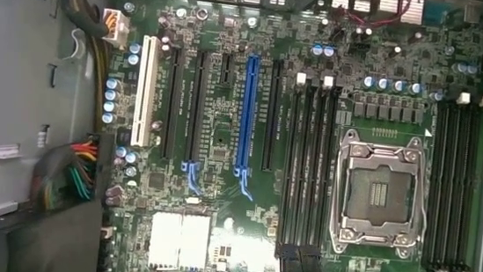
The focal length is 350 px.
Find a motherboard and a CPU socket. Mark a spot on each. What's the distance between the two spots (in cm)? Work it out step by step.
Motherboard: at (327, 131), depth ≈ 28.6 cm
CPU socket: at (378, 192), depth ≈ 28.9 cm
Offset in the image plane ≈ 6.7 cm
Depth offset = 28.9 - 28.6 = 0.3 cm
Total distance = √(offset in the image plane² + depth offset²) = √(6.7² + 0.3²) = 6.7 cm
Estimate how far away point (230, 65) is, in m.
0.28
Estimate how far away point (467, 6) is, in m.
0.27
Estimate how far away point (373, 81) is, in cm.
28.4
